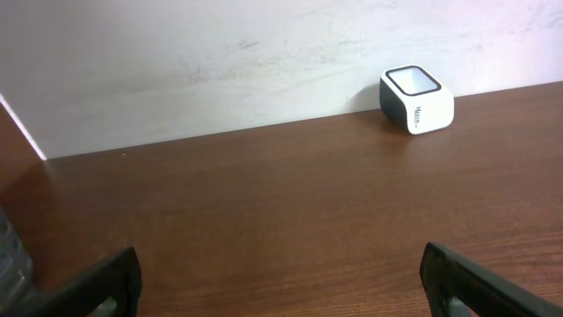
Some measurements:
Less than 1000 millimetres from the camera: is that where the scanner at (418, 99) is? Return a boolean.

True

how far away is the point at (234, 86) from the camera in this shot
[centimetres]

59

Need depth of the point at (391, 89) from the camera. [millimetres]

506

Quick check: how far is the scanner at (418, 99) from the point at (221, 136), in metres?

0.39

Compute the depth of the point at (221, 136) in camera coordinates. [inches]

24

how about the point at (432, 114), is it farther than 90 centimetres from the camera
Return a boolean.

False

